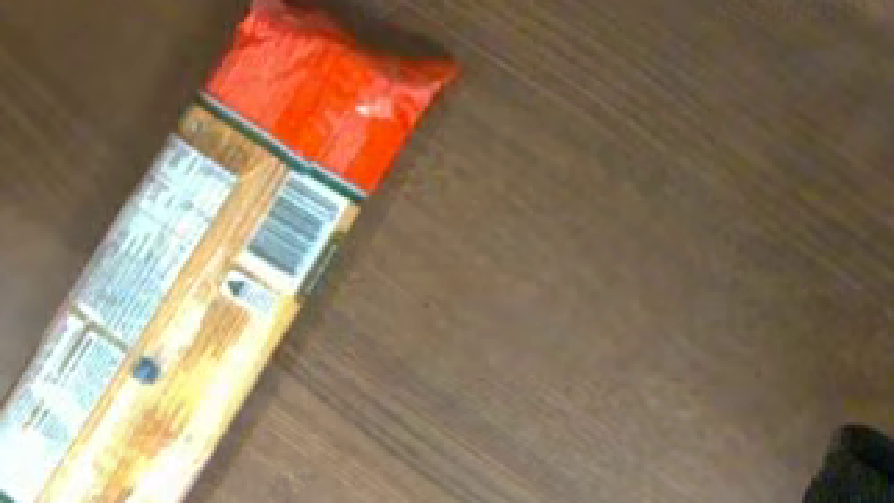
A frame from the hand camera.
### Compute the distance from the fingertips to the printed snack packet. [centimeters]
27.3

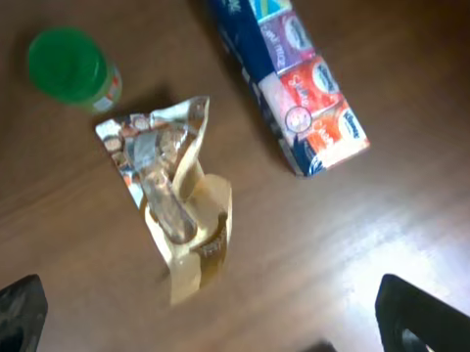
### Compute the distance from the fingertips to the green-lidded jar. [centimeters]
26.6

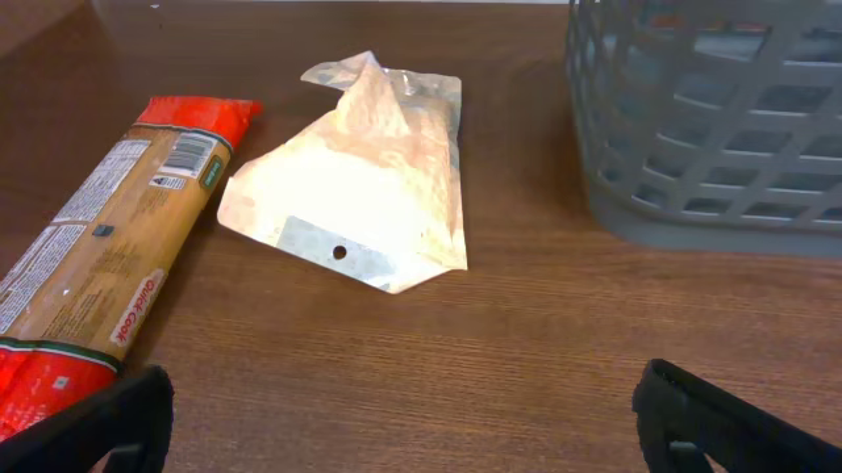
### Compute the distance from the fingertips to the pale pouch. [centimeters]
16.7

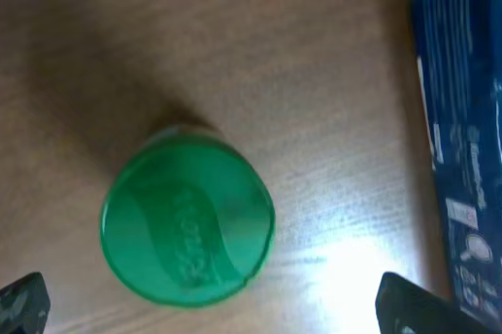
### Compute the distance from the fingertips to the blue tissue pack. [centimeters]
17.0

